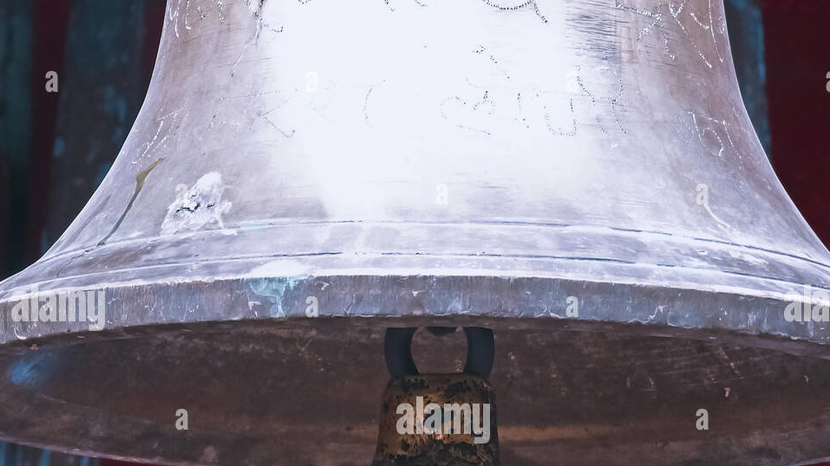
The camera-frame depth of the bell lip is 1.1 m.
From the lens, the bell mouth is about 1.6 m away.
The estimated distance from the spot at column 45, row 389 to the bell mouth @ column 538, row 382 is 0.3 m.
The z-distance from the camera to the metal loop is 1.4 m.
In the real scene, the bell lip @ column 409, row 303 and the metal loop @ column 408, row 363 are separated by 0.3 m, point to point.
